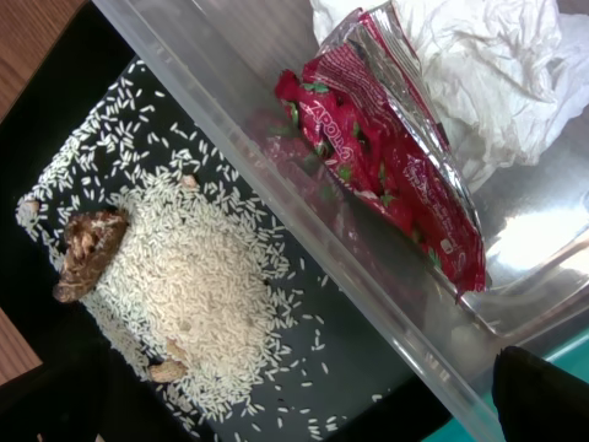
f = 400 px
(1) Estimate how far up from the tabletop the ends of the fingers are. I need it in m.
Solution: 0.127 meters
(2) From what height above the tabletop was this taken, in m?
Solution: 0.215 meters
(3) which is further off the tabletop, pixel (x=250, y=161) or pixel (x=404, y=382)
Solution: Pixel (x=250, y=161)
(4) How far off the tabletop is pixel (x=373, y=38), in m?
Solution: 0.040 meters
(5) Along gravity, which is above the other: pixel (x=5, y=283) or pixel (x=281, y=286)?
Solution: Pixel (x=5, y=283)
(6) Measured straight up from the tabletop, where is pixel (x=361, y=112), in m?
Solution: 0.037 meters
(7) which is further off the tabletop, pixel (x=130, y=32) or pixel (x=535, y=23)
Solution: Pixel (x=130, y=32)
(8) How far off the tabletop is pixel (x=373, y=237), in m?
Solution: 0.030 meters
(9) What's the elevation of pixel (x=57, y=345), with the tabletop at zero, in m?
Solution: 0.030 meters
